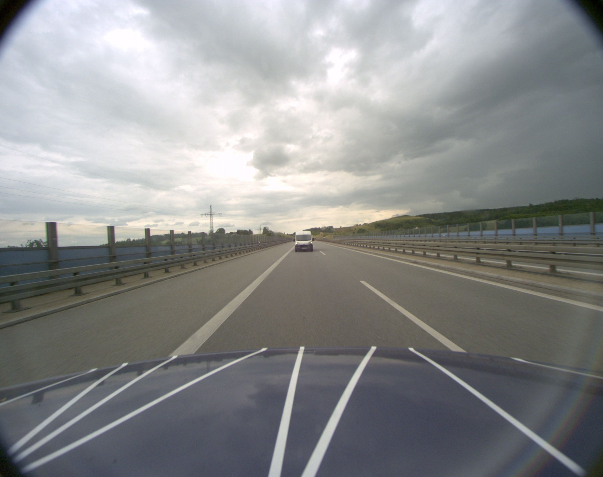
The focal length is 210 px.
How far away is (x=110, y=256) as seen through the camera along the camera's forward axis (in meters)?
8.46

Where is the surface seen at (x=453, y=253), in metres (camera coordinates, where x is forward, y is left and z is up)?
(10.07, -7.18, -0.61)

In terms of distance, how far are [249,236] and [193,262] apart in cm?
1856

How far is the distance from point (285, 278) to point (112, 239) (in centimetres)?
719

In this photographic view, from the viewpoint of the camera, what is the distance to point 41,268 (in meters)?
6.11

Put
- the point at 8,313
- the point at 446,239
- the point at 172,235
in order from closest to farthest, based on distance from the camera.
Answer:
1. the point at 8,313
2. the point at 172,235
3. the point at 446,239

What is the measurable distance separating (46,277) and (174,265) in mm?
4239

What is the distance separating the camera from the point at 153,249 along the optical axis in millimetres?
11021

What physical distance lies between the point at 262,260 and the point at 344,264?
714 cm

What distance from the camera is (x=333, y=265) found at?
1221 centimetres

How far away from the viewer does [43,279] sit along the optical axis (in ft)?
17.5

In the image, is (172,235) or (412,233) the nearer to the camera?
(172,235)

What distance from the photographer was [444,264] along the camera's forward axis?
1001cm

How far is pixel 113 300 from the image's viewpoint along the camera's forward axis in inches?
248

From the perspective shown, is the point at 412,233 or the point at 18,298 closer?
the point at 18,298

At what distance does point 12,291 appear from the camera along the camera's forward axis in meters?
4.79

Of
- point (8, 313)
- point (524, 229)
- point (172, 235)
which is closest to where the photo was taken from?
point (8, 313)

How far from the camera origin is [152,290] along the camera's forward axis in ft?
24.6

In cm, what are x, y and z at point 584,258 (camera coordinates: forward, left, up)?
(551, -733, -46)

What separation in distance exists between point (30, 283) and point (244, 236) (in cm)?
2343

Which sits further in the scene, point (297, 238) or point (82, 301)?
point (297, 238)

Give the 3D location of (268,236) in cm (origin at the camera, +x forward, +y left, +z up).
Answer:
(4641, 750, 98)

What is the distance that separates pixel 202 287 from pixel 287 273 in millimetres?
3766
